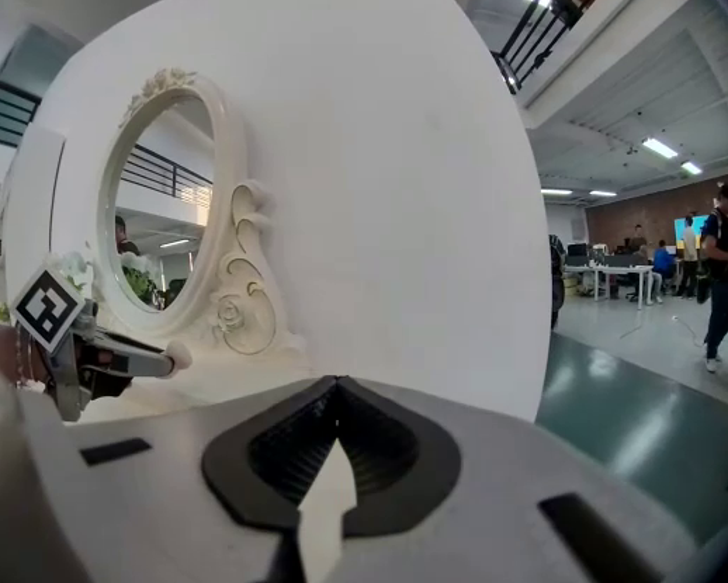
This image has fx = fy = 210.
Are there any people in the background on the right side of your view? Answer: Yes, several people are in the room on the right.
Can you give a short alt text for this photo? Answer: Gripper view of an ornate white vanity mirror in a workspace
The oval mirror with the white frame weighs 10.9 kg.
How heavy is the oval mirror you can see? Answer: 10.9 kg
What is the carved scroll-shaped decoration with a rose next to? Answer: The carved scroll with a rose is next to the oval mirror.
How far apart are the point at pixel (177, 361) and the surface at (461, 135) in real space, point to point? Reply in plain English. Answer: Around 62.0 centimetres, point to point.
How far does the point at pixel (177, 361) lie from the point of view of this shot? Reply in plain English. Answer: 20.4 centimetres or so.
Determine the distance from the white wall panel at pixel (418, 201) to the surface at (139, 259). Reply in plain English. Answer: Roughly 68.9 centimetres in a straight line.
